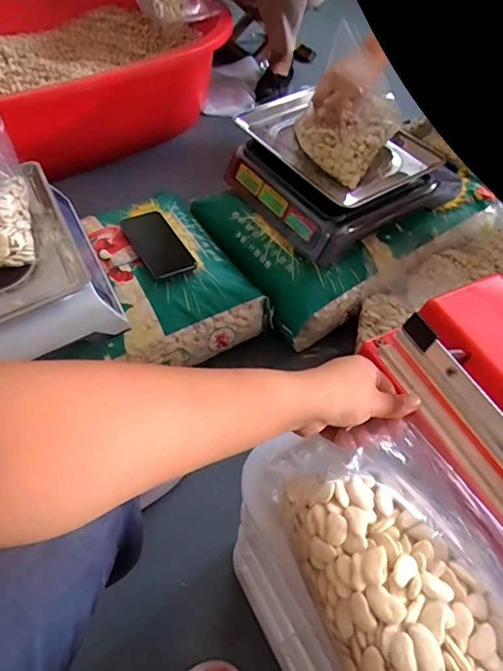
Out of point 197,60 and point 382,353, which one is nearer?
point 382,353

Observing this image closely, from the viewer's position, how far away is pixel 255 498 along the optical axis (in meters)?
0.415

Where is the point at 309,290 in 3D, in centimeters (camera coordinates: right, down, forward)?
(10.4, -8.2, 83.8)

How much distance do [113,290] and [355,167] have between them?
459 millimetres

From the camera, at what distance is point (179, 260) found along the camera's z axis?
79.0 centimetres

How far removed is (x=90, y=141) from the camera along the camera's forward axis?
120.8cm

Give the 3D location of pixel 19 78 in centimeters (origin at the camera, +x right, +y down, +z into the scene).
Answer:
(-66.4, -73.5, 132.9)

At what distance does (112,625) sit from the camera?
1.985 feet

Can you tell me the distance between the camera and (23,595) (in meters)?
0.268

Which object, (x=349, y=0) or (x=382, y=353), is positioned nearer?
(x=382, y=353)

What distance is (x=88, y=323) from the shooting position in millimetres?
659

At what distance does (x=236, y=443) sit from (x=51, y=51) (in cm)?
166.5

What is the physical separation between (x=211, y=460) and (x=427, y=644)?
0.168 metres

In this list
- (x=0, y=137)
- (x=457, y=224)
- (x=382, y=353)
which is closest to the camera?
(x=382, y=353)

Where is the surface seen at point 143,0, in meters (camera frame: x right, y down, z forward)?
(-0.302, -0.935, 1.296)

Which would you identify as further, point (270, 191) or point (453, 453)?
point (270, 191)

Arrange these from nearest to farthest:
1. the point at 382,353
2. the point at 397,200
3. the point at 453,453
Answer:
the point at 453,453, the point at 382,353, the point at 397,200

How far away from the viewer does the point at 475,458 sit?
1.199 ft

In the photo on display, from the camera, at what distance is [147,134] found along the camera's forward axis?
1.344 meters

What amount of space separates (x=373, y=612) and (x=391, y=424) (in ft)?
0.475

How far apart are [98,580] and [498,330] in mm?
370

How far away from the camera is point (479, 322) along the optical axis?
1.327 ft

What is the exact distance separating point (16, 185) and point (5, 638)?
0.627 meters
